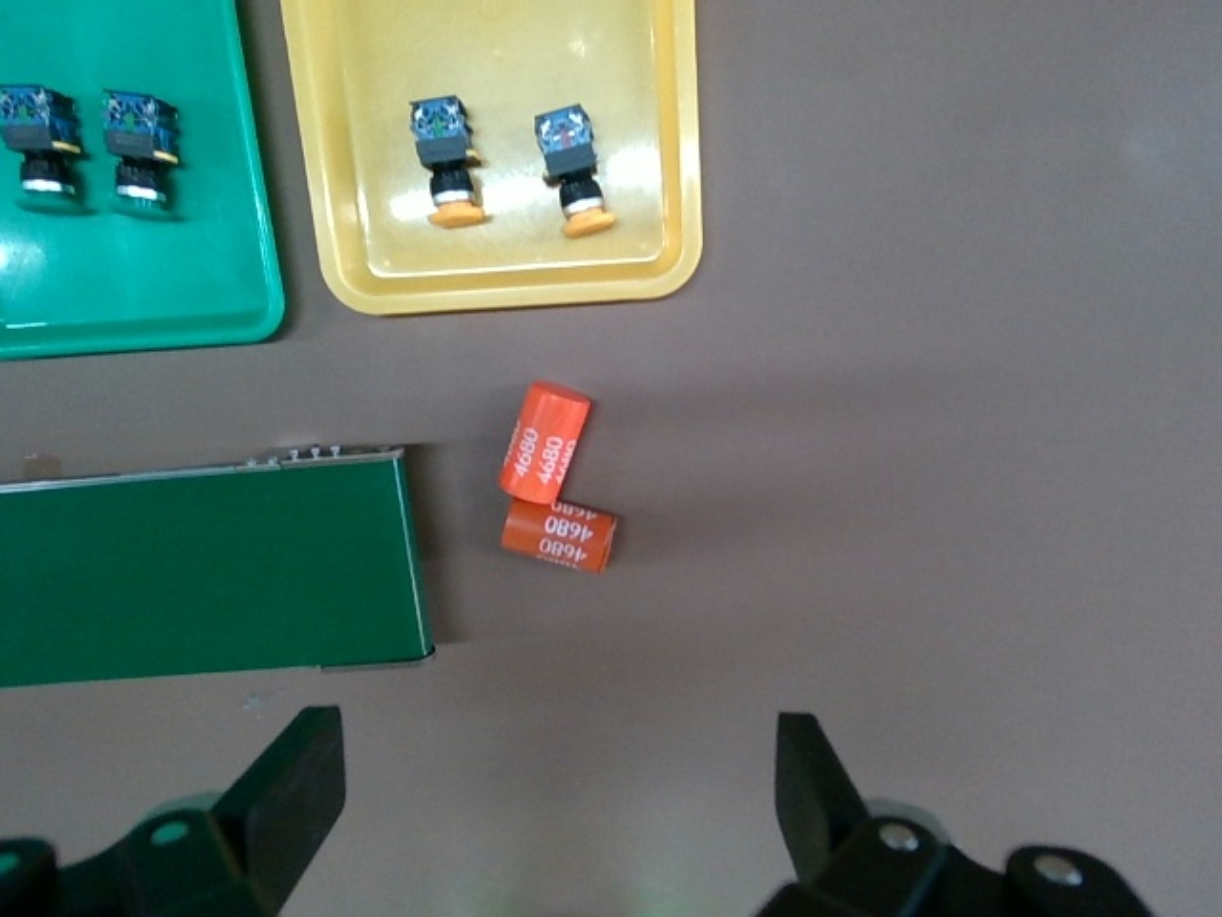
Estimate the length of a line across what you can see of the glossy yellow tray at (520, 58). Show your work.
Physical size ≈ 26.4 cm
Edge pixels: (307, 158), (698, 145)
Size in pixels = √((698 − 307)² + (158 − 145)²) = 391 px
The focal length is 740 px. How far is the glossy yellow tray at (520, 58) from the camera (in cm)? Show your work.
Distance from the camera = focal length × physical size ÷ size in pixels = 740 × 26.4 ÷ 391 = 50.0 cm
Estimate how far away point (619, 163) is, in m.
0.517
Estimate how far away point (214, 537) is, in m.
0.514
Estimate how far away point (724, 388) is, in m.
0.555
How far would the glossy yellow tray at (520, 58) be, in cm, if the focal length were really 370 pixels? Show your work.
Distance from the camera = focal length × physical size ÷ size in pixels = 370 × 26.4 ÷ 391 = 25.0 cm
